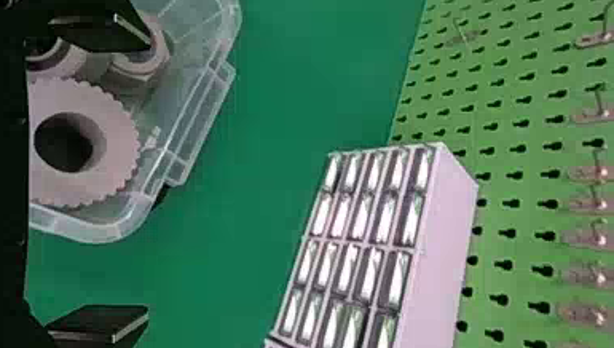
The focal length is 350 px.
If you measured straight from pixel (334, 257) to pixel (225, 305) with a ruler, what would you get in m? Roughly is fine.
about 0.17 meters

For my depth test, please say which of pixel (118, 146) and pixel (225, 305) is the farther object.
pixel (225, 305)

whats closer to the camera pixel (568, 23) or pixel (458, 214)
pixel (458, 214)

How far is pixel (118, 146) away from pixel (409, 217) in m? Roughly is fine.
about 0.35 meters

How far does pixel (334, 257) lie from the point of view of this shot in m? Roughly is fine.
about 0.52 meters

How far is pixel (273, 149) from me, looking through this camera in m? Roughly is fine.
about 0.56 meters

